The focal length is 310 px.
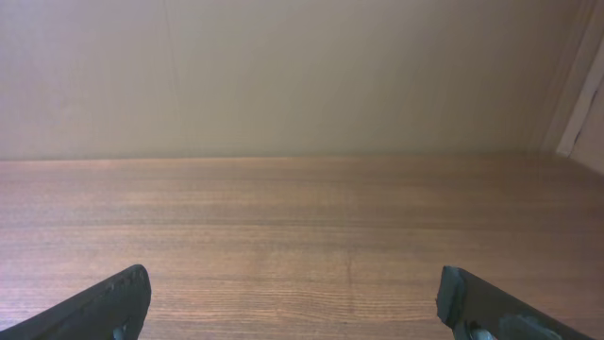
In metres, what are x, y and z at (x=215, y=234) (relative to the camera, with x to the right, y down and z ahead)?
(-0.110, 0.086, 0.404)

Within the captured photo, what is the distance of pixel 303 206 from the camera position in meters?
0.46

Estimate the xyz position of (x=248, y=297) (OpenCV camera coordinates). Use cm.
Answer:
(-5.1, 13.1, 31.2)

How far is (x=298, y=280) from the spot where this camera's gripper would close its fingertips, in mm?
250

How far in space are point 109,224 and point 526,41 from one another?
2.438 ft

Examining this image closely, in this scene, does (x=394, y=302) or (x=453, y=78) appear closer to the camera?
(x=394, y=302)

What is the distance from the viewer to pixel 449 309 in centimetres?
9.2

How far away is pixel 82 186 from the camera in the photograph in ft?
1.74

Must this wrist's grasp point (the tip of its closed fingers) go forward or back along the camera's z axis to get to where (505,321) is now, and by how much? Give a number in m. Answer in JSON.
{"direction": "back", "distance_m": 0.026}

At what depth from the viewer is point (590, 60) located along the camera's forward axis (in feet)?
1.79

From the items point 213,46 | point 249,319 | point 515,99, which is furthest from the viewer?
point 515,99

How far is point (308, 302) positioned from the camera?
0.30m

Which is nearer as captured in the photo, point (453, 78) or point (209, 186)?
point (209, 186)

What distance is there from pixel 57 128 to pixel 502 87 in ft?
2.89

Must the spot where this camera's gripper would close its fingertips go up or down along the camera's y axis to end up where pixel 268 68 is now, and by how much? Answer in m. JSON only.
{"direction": "up", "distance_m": 0.220}

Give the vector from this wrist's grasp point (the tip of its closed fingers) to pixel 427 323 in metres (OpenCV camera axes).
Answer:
(0.120, 0.108, 0.186)

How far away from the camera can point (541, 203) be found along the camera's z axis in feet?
1.49

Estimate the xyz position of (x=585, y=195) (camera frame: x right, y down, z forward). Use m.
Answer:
(0.445, 0.041, 0.470)

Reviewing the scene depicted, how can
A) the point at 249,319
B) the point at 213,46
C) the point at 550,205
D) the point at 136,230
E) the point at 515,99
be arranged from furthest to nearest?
the point at 515,99, the point at 213,46, the point at 550,205, the point at 136,230, the point at 249,319

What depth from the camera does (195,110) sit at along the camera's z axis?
1.959 feet

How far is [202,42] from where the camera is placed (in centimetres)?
54.2

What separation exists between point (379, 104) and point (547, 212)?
0.32 m

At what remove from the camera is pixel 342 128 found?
2.011 ft

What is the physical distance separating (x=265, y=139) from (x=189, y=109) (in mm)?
160

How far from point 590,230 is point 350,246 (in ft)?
1.04

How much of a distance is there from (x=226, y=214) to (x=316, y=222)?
5.15 inches

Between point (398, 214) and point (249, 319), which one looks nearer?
point (249, 319)
